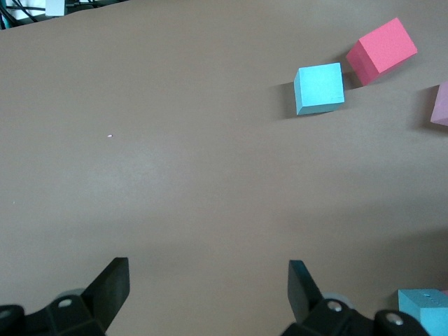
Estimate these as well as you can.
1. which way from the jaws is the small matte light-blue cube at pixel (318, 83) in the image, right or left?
right
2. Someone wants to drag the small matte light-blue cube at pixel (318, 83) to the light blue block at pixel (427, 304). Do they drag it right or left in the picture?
right
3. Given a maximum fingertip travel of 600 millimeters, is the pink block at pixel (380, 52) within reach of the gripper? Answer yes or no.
Yes.
